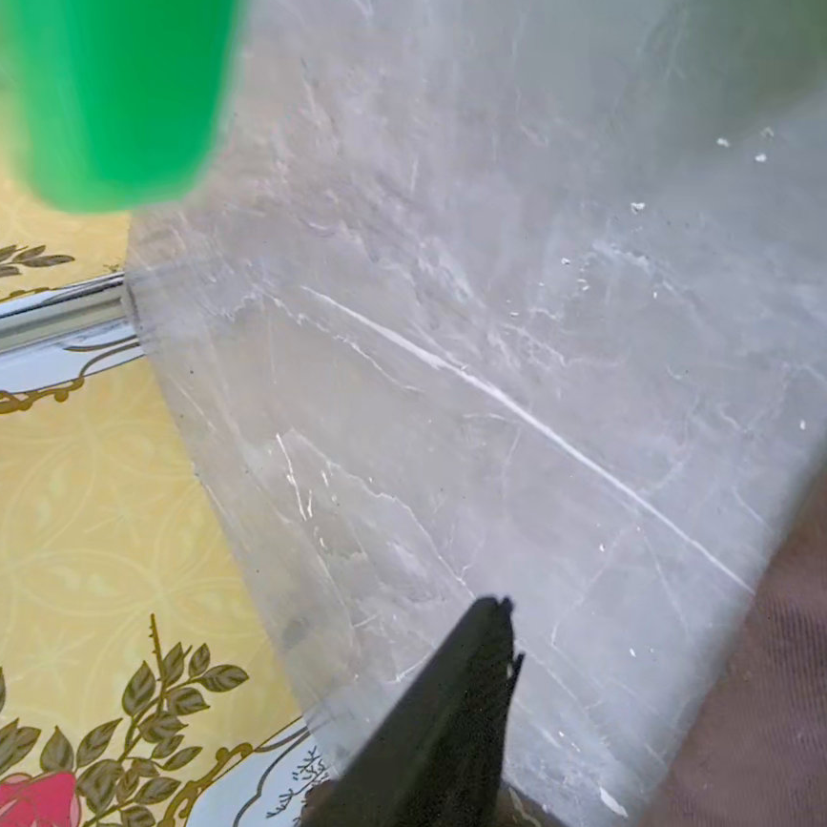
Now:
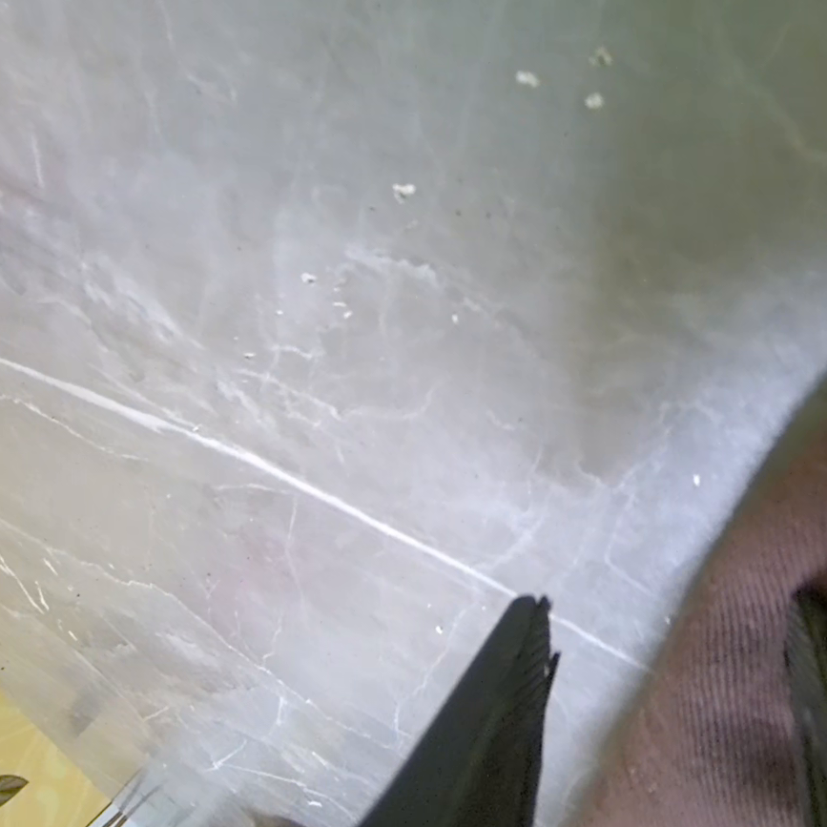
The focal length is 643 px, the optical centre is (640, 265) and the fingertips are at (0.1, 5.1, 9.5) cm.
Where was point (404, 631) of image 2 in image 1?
[575, 548]
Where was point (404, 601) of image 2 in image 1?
[581, 520]
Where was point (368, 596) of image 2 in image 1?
[554, 515]
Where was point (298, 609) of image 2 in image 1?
[500, 525]
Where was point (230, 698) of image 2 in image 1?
[427, 609]
